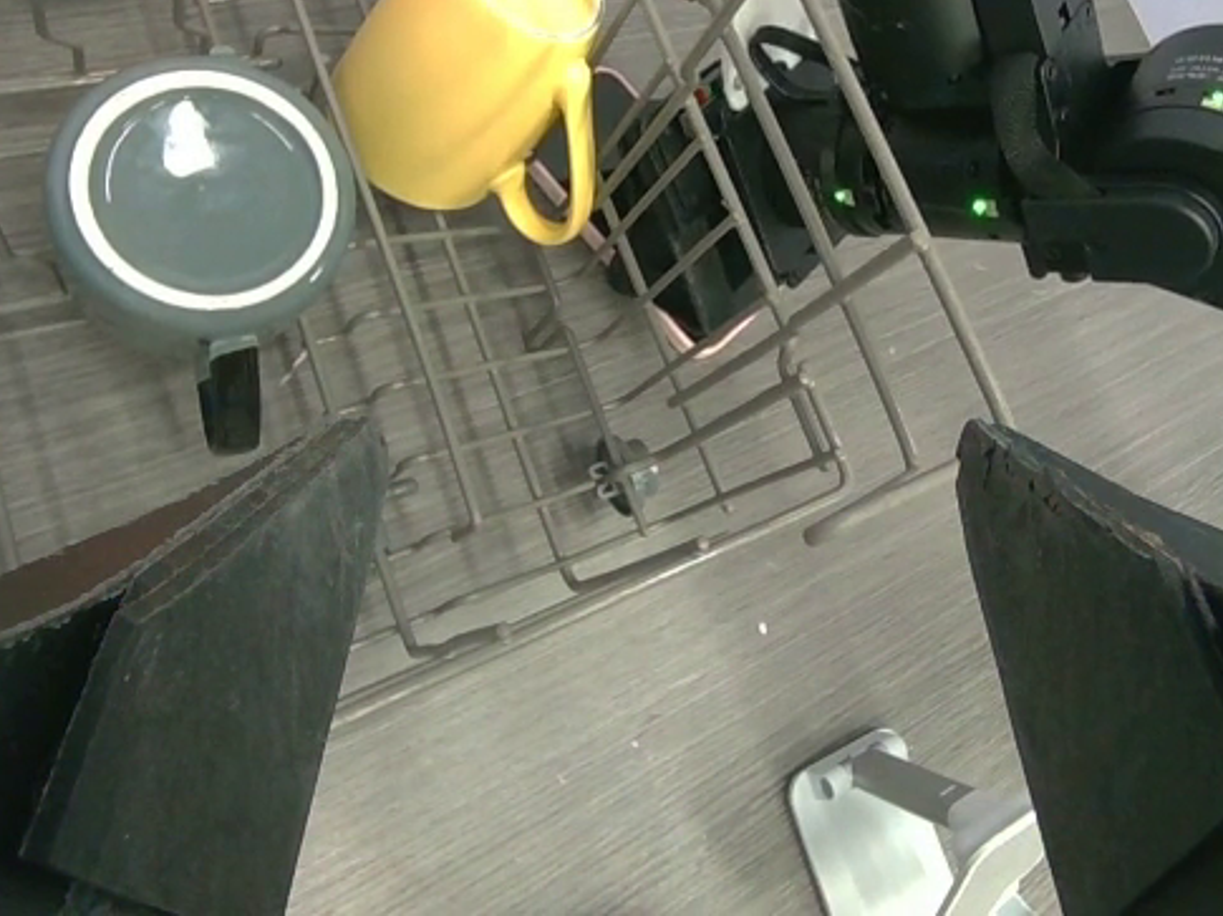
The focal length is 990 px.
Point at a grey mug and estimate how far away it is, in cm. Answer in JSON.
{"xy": [197, 182], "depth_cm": 28.5}
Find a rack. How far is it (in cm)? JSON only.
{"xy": [578, 460], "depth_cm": 44.9}
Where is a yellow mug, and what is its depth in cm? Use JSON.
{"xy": [462, 69], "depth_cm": 33.8}
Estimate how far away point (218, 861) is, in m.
0.096
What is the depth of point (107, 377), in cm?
37.4
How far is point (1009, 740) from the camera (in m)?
0.502
